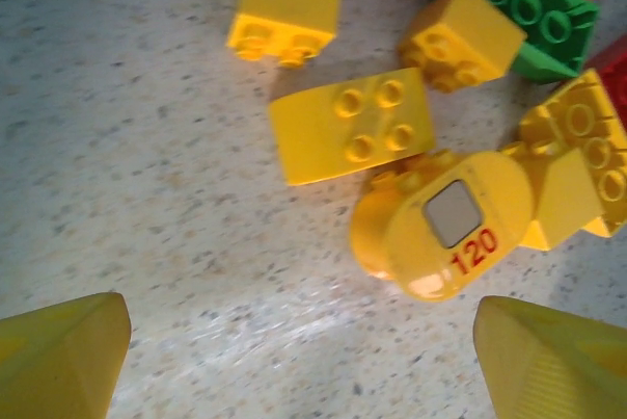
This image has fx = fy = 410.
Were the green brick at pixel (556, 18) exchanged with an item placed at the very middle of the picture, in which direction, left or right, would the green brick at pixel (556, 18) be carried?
Left
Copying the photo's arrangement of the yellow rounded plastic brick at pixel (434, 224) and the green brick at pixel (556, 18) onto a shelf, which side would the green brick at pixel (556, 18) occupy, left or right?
Right
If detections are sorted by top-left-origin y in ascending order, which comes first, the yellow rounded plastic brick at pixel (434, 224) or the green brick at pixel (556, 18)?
The green brick
